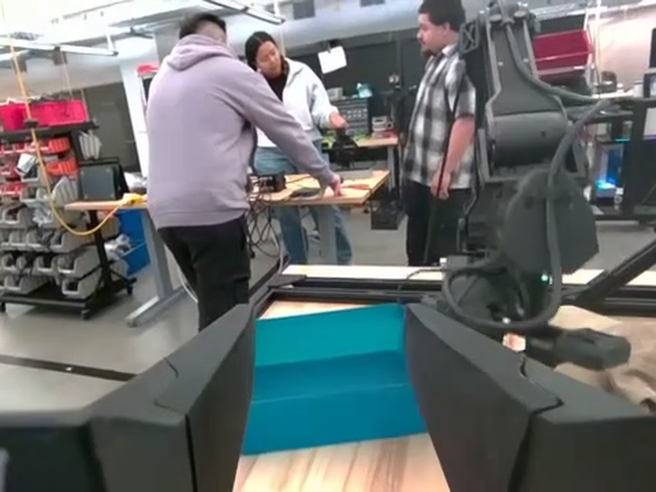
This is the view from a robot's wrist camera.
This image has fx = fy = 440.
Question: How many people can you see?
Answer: I can see three people.

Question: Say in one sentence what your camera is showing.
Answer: A teal open container sits on a wooden surface between dark gripper fingers, with people standing around a table in a workshop behind it.

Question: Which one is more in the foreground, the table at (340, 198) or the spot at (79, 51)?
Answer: The closer one is the table at (340, 198).

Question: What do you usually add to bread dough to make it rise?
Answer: Yeast.

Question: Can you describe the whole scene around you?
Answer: I'm in a workshop or lab, with dark gripper fingers in front of me and a teal container on a light wooden surface between them. A dark robot arm with cables is on the right. Further back, people stand around a wooden-topped table, with racks of storage bins on the left and shelves of equipment behind them.

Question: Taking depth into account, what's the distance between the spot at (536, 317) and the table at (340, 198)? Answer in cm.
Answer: 170 cm or so.

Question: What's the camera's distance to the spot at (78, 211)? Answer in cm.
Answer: I'd say 297 cm.

